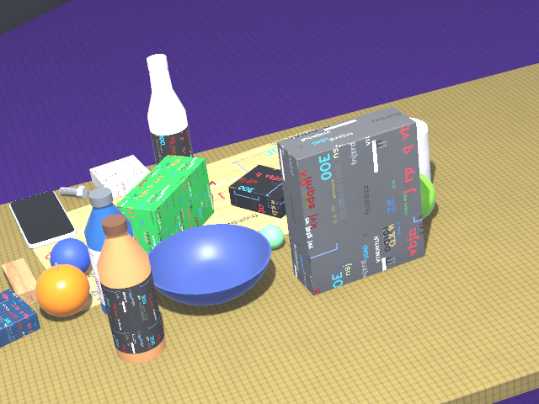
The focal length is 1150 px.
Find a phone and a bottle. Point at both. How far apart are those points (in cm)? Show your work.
Phone: at (42, 220), depth ≈ 179.9 cm
Bottle: at (166, 114), depth ≈ 175.1 cm
Gap in the image plane ≈ 25.7 cm
Depth gap = 179.9 - 175.1 = 4.8 cm
Straight-line distance = √(gap in the image plane² + depth gap²) = √(25.7² + 4.8²) = 26.1 cm
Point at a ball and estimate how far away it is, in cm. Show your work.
Position in the image: (71, 254)
Edges: (69, 263), (74, 238)
Size in pixels = √((74 - 69)² + (263 - 238)²) = 25 px
True size ≈ 3.8 cm
Distance from the camera = focal length · true size / size in pixels = 1150 · 3.8 / 25 = 174.8 cm
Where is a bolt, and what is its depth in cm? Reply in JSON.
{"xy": [73, 191], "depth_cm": 186.4}
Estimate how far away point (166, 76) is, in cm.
173.8
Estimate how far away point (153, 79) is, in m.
1.737
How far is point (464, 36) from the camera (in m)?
4.277
